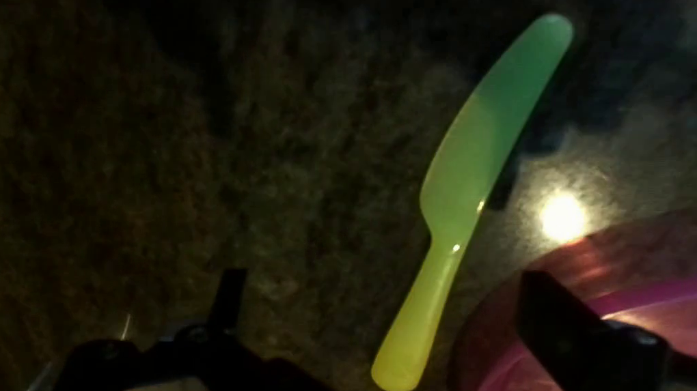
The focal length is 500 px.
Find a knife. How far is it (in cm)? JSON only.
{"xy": [459, 192], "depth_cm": 17.8}
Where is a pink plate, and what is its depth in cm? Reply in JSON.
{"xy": [664, 294], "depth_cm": 17.6}
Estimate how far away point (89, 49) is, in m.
0.184
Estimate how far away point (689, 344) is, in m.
0.187
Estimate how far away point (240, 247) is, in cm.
22.2
